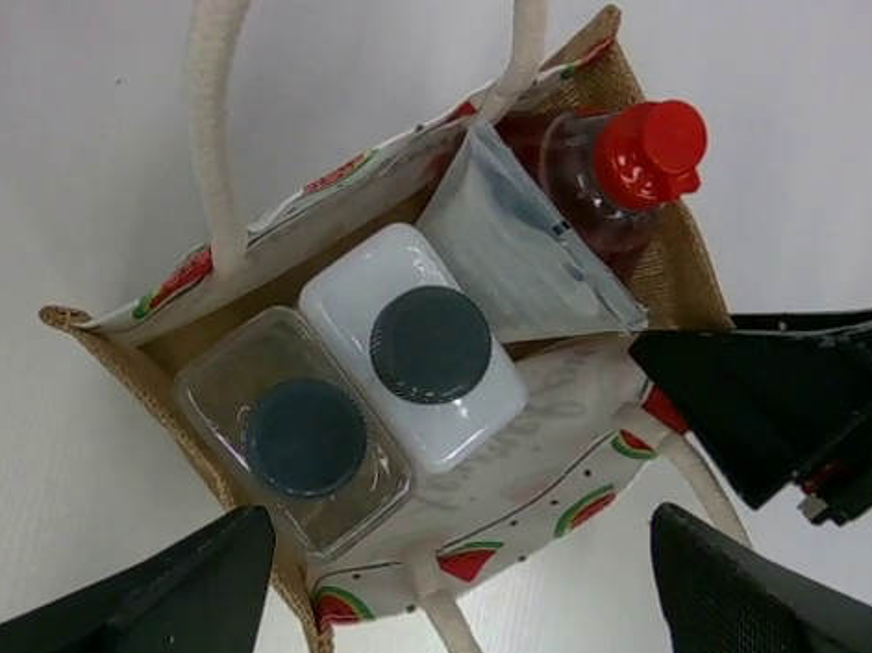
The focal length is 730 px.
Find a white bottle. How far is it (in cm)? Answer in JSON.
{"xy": [389, 309], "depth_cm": 20.7}
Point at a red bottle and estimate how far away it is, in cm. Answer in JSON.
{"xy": [608, 169], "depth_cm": 21.2}
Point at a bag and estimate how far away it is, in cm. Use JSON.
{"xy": [595, 78], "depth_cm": 25.3}
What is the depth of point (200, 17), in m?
0.139
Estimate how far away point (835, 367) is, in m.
0.227
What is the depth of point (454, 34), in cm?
39.2
